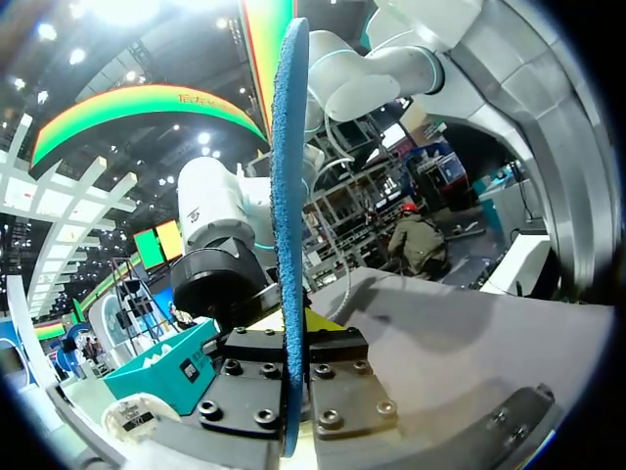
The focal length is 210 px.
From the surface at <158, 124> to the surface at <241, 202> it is 535 cm.
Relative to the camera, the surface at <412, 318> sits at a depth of 32 cm.
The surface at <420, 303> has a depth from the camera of 35 cm.
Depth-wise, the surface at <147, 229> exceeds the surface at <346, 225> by 329 cm.
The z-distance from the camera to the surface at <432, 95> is 34 cm.
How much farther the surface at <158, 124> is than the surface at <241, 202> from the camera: 322 cm.
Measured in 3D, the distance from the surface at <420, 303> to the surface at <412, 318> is 5 cm.
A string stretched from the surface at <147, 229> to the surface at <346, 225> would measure 689 cm.
